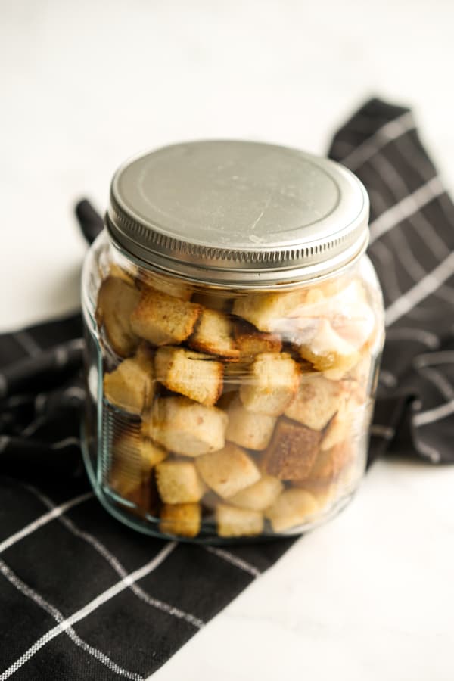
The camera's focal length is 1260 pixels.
Q1. What's the distance from my viewpoint to the metal jar lid at pixel x=237, y=213?
A. 198 mm B. 316 mm C. 503 mm D. 801 mm
A1. C

Q2. Give me the range from the camera to the golden brown crouton at pixel x=117, y=314.
A. 1532 mm B. 516 mm C. 2638 mm D. 889 mm
A2. B

Q3. what depth is the glass mason jar at
A. 499 mm B. 1223 mm C. 781 mm
A3. A

Q4. what is distance between the glass mason jar at pixel x=231, y=341 and the golden brown crouton at pixel x=117, y=314
A. 34 mm B. 51 mm C. 22 mm D. 77 mm
A4. B

Q5. Where along the depth axis is pixel x=297, y=202, counting from the camera?
A. 515 mm B. 247 mm C. 2242 mm D. 1074 mm
A5. A

